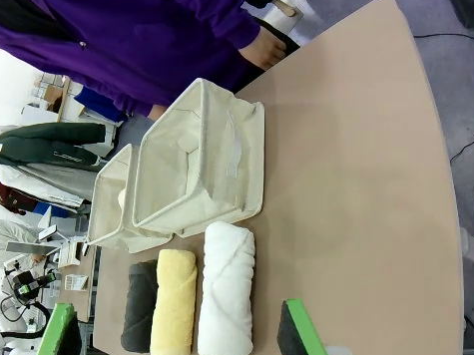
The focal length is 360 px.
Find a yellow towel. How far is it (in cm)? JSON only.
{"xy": [172, 329], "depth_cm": 66.3}
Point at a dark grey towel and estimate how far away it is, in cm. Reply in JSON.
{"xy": [143, 280], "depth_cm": 81.5}
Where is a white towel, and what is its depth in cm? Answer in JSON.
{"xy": [226, 342], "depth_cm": 50.3}
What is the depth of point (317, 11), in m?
1.72
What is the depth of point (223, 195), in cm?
55.9
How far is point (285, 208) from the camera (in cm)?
54.2
